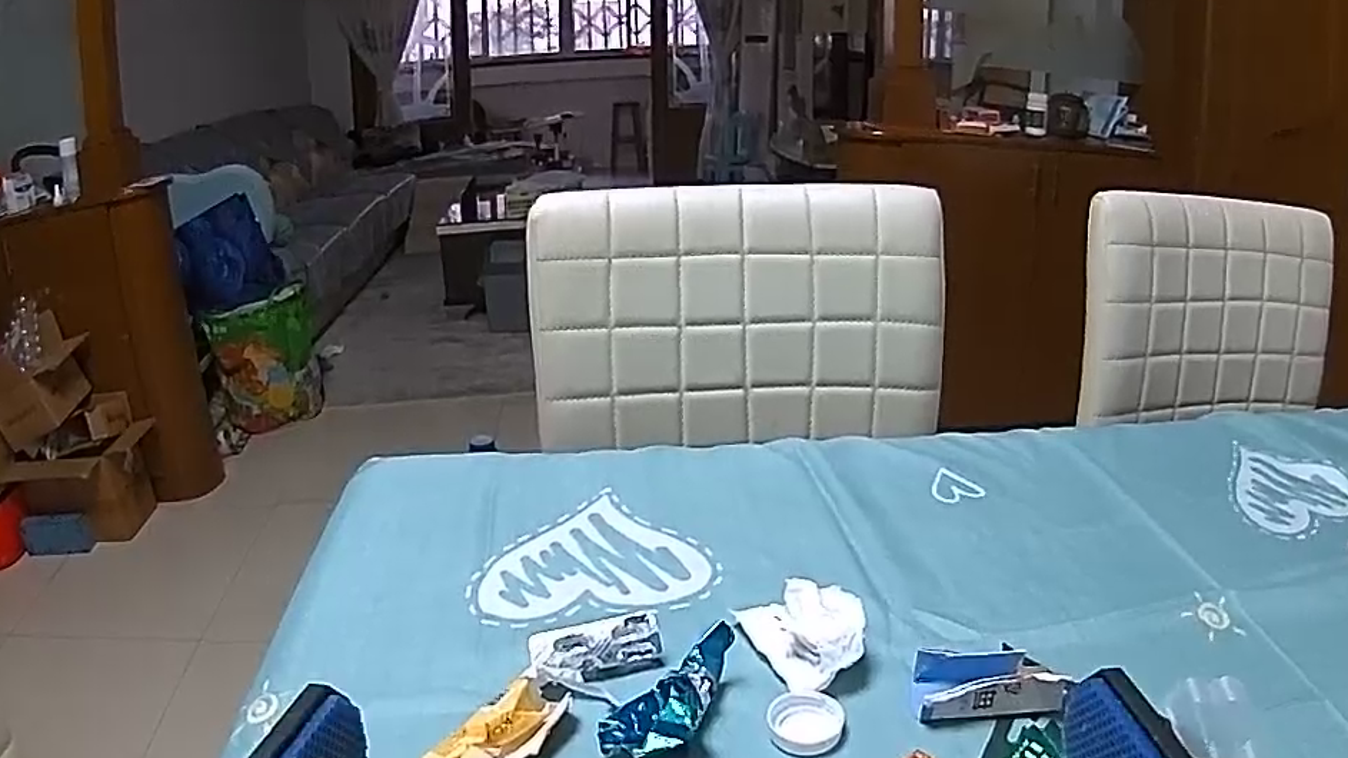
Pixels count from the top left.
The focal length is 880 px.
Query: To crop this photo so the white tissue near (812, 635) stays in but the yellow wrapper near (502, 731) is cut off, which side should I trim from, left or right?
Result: Left.
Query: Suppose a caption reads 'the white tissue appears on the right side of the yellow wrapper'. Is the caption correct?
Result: Yes.
